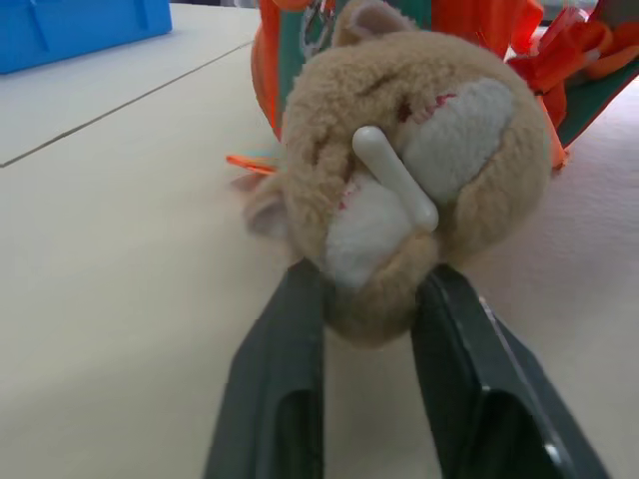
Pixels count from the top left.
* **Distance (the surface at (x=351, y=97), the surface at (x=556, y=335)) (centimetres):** 9.5
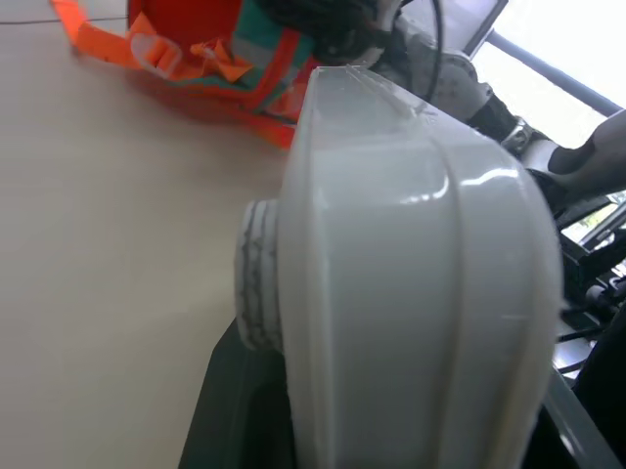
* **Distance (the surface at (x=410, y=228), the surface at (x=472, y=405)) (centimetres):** 2.8
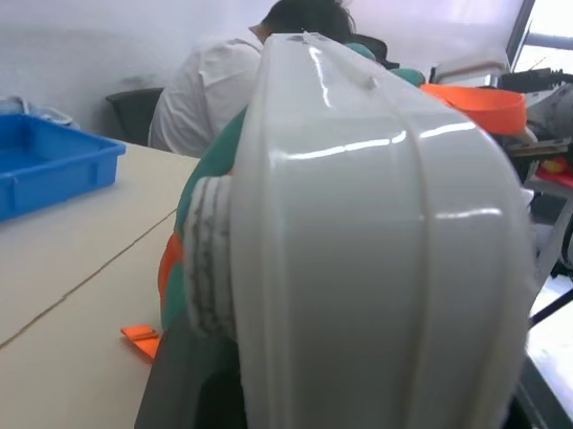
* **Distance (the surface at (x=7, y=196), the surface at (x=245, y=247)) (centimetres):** 50.0
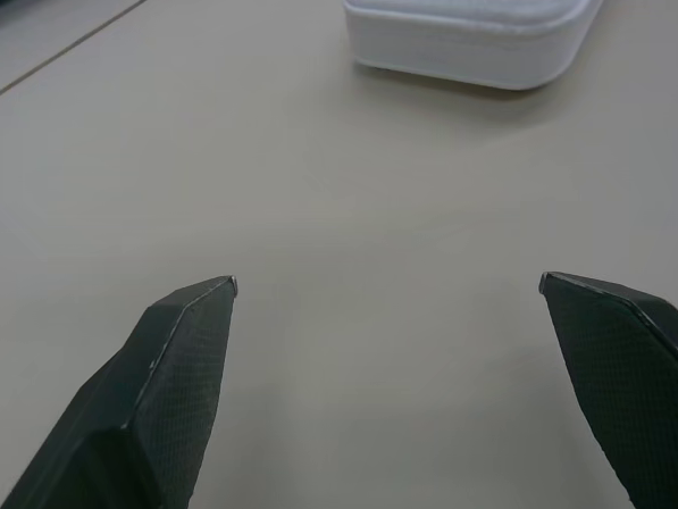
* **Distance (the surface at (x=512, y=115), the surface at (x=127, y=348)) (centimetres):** 14.6
